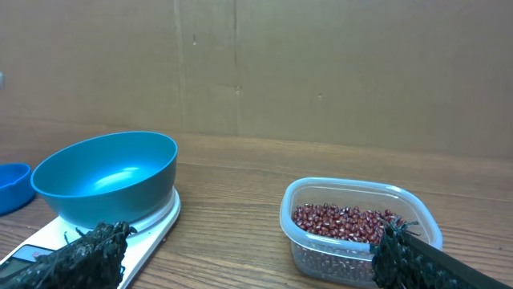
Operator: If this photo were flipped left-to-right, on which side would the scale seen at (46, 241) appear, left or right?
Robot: Right
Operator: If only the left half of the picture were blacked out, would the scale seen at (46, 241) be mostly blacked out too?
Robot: Yes
